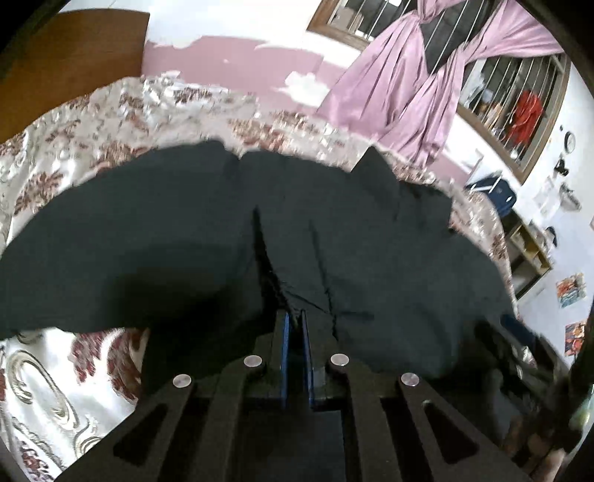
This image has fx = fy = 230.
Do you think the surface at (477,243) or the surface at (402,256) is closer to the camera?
surface at (402,256)

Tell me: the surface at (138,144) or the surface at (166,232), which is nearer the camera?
surface at (166,232)

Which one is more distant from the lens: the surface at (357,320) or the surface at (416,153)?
surface at (416,153)

